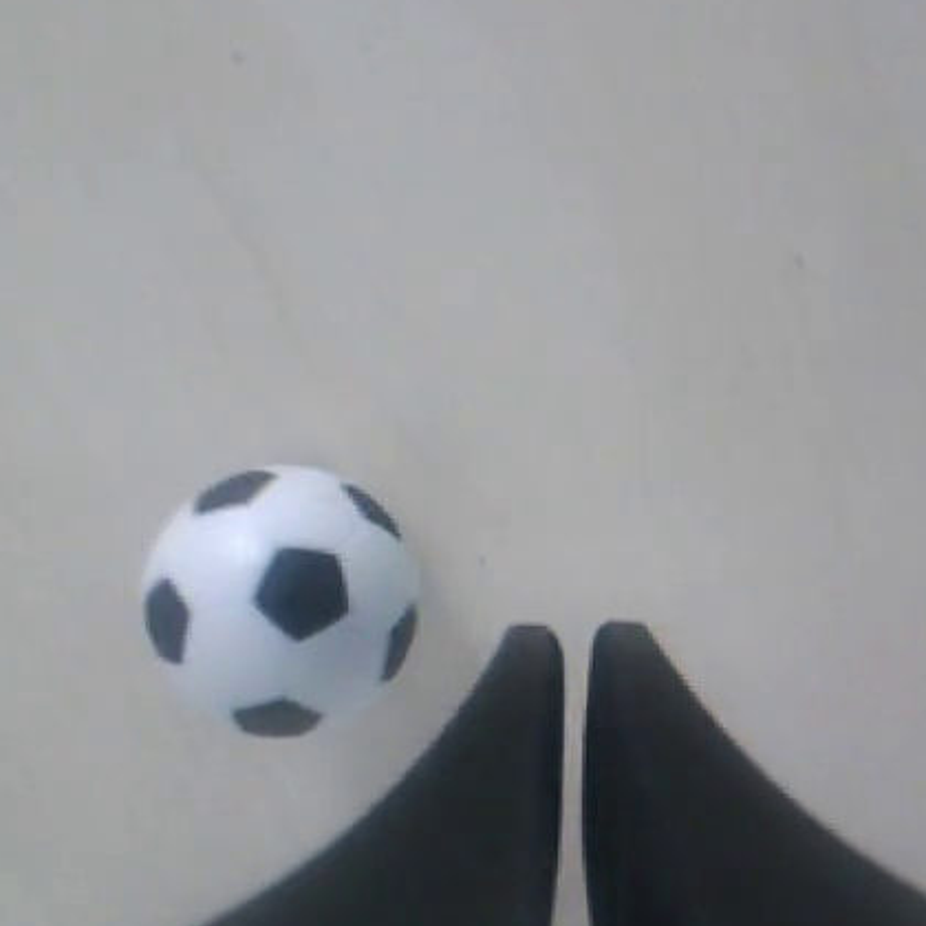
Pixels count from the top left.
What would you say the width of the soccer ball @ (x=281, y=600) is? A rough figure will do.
3 cm.
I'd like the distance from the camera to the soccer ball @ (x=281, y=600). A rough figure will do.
13 cm.
